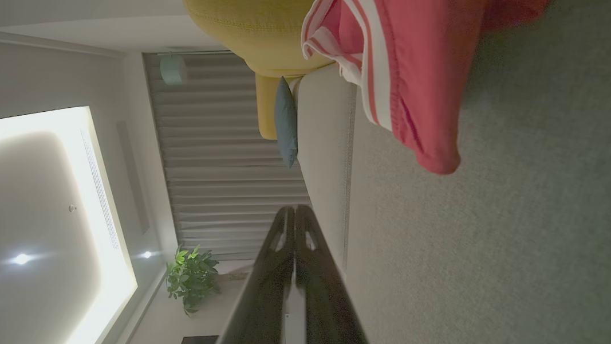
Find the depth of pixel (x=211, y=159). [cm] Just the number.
387.0
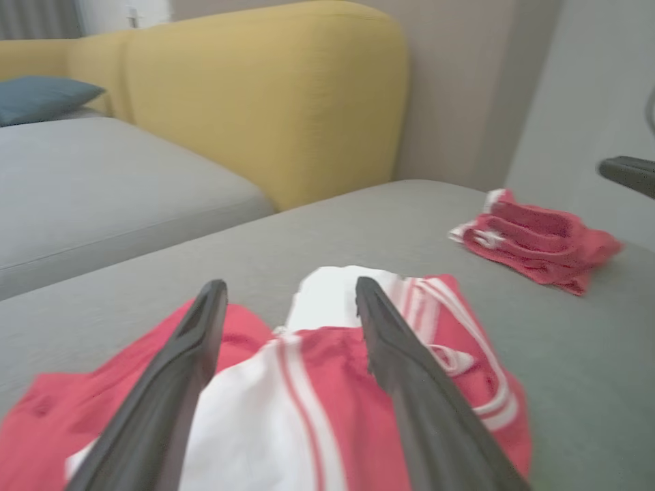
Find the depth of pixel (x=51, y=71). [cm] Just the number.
196.0
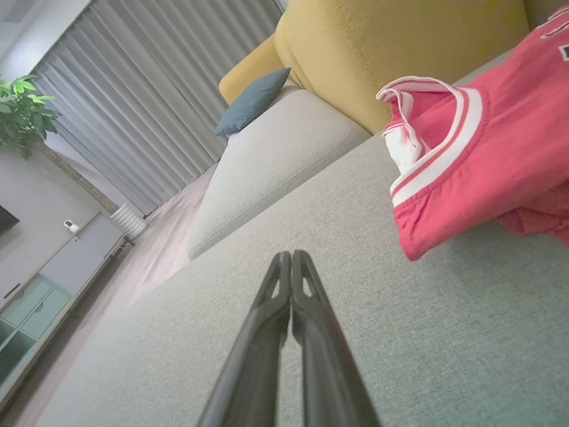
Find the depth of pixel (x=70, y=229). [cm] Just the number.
293.0
